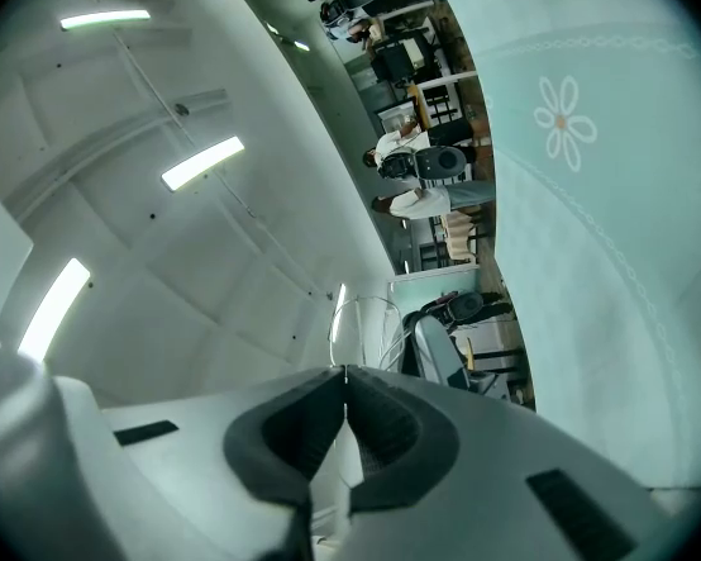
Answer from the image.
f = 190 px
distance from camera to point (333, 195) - 3.43 m
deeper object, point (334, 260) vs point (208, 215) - point (334, 260)
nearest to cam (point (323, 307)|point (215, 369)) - point (215, 369)
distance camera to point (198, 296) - 2.07 m
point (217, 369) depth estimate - 2.14 m
